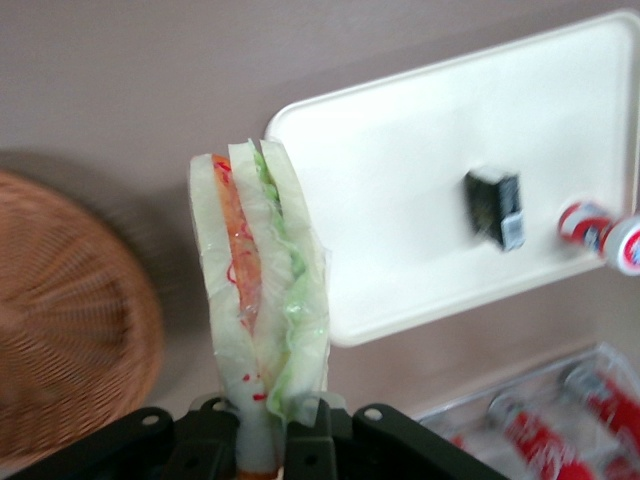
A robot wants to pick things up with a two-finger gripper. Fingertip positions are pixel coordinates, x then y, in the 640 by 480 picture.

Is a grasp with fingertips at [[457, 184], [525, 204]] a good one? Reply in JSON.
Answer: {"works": true}

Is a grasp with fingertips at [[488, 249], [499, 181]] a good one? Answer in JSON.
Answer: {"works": false, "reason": "finger_hits_object"}

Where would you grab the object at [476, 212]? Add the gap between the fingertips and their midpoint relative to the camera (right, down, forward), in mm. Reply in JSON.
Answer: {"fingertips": [[460, 222], [526, 210]], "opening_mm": 72, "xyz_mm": [176, -29, 396]}

